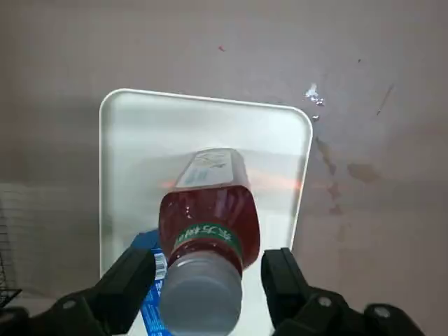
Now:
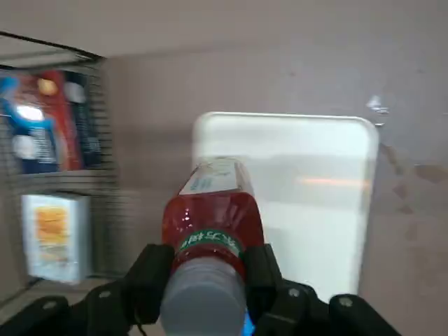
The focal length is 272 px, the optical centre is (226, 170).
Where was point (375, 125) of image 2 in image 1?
[311, 118]
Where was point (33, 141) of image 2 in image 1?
out of view
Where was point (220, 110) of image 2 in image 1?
[135, 89]
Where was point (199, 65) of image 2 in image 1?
[107, 29]
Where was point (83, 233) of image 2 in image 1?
out of view
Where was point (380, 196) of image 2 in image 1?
[313, 195]
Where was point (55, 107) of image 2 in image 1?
out of view
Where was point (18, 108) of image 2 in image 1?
out of view
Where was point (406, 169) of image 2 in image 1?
[339, 168]
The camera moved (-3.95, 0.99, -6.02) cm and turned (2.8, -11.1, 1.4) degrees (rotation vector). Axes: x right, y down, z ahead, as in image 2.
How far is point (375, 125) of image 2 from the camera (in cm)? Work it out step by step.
Match in image 1: (311, 118)
Lens distortion: small
With the camera's turn undone = (311, 118) rotated by (-2.8, 11.1, -1.4) degrees = (371, 125)
Disparity in x = 371 - 375 = -4 px, too small to triangulate
Depth by eye ~ 38.1 cm
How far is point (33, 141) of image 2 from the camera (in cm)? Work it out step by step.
Match in image 1: out of view, so can't triangulate
Depth by eye ~ 42.1 cm
